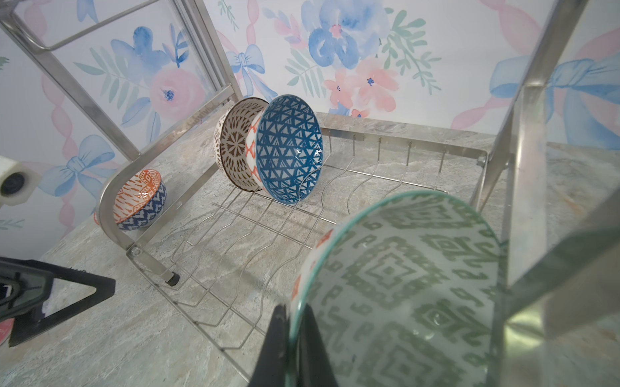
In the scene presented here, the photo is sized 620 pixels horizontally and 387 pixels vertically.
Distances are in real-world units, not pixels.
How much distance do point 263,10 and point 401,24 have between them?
0.268 m

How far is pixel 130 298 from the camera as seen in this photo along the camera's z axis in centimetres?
29.7

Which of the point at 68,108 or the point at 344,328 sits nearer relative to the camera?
the point at 344,328

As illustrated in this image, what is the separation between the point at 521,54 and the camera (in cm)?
29.8

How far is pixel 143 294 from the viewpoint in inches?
11.63

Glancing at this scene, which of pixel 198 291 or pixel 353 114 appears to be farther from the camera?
pixel 353 114

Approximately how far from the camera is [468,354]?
0.418 feet

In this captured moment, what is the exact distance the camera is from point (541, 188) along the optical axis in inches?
4.59

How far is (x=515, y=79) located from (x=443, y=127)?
0.335ft

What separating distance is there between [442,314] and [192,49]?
28.42 inches

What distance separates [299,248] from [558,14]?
10.82 inches

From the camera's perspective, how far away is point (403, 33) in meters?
0.343

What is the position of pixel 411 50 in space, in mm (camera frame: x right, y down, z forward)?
(153, -204, 352)

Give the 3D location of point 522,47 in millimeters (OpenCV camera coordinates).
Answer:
(256, -166, 293)

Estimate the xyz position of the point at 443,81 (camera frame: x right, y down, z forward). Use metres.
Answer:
(0.201, -0.160, 0.357)

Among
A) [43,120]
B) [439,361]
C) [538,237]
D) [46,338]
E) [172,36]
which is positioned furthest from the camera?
[172,36]

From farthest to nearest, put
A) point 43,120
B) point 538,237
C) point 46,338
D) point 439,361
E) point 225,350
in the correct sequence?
1. point 43,120
2. point 46,338
3. point 225,350
4. point 439,361
5. point 538,237

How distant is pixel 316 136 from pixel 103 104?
1.617ft

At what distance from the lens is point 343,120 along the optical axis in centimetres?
45.5

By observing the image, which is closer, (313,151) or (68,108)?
(313,151)

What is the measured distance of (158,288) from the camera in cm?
28.9

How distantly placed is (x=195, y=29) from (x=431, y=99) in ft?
1.851

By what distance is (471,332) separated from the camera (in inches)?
5.08
